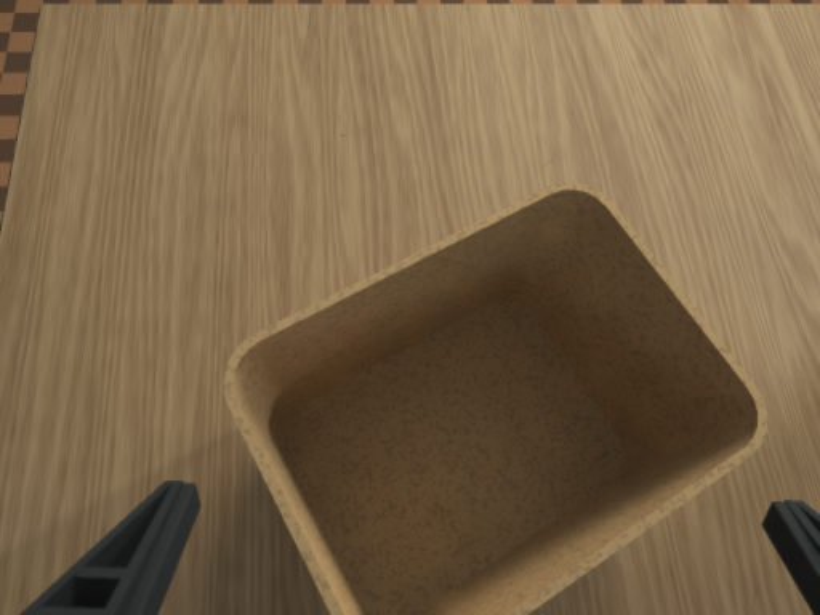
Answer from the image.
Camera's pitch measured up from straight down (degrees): 22
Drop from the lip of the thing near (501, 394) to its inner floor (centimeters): 8.2
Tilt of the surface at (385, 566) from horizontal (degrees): 0
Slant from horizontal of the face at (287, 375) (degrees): 90
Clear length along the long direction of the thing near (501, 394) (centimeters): 11.3
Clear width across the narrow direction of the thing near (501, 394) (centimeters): 8.2
